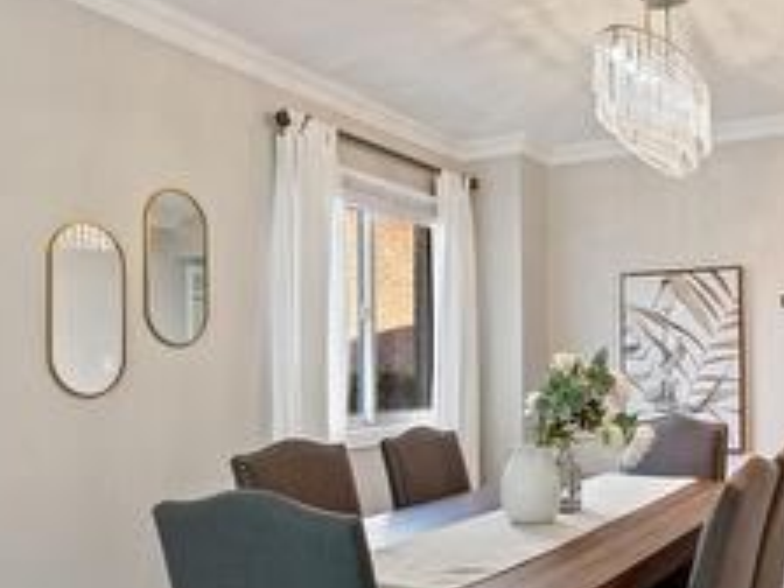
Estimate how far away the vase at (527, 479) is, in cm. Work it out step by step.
Opposite edges: (530, 444), (530, 525)
Actual span ≈ 23.4 cm
Span in pixels = 525 - 444 = 81 px
Focal length ≈ 890 px
Distance from the camera = focal length · actual span / span in pixels = 890 · 23.4 / 81 = 257.1 cm
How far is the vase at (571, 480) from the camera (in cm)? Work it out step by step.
Opposite edges: (571, 446), (571, 513)
Actual span ≈ 21.4 cm
Span in pixels = 513 - 446 = 67 px
Distance from the camera = focal length · actual span / span in pixels = 890 · 21.4 / 67 = 284.3 cm
